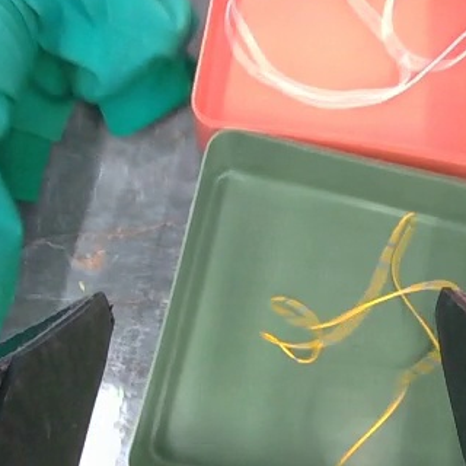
If the hand keeps moving straight where it points, how far until the fingertips are level with the green tray near <242, 206> (inches)? 6.2
Is the green tray near <242, 206> left or right of the robot hand? left
